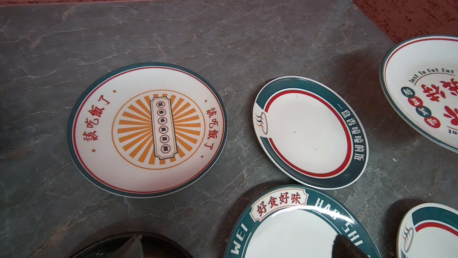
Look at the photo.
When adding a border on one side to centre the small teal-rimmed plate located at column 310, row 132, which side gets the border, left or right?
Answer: right
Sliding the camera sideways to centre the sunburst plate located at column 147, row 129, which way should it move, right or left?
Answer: left
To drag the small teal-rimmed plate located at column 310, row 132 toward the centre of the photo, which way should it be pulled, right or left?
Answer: left
